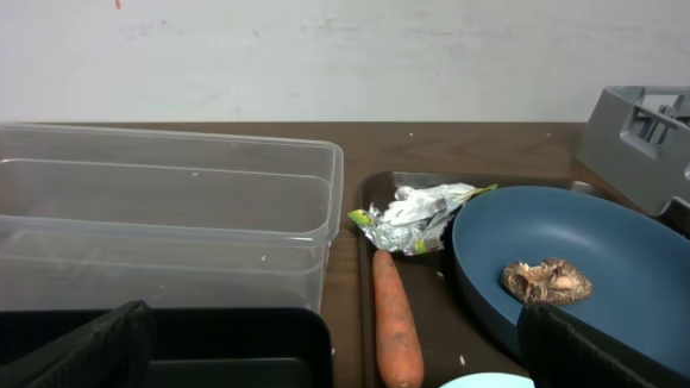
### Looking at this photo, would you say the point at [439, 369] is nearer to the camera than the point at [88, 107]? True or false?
True

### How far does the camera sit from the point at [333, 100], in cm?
The point at [333, 100] sits about 59.8 centimeters away.

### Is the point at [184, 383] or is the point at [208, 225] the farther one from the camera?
I'd go with the point at [208, 225].

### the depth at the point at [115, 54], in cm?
Looks like 52.6 centimeters.

